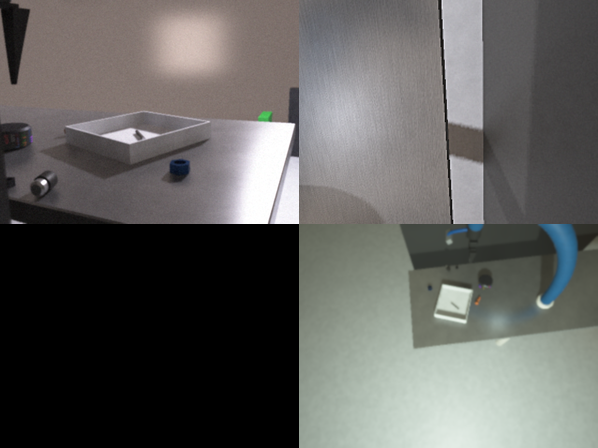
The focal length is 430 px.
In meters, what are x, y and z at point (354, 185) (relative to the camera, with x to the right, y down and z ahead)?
(-0.062, 0.049, 0.276)

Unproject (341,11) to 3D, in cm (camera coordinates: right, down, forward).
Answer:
(-5.7, -5.3, 22.5)

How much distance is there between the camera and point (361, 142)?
0.26 metres

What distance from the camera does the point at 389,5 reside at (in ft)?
0.75

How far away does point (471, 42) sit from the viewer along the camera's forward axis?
1240 millimetres

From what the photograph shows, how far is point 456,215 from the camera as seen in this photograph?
1522 mm

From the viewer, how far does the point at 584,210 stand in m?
0.68

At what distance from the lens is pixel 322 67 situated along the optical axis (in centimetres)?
23.7

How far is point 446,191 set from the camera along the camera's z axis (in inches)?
11.42

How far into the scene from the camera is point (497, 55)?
109.4 cm

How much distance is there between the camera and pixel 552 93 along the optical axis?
0.76 meters

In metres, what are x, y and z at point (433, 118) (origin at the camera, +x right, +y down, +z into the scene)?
(-0.009, 0.004, 0.263)
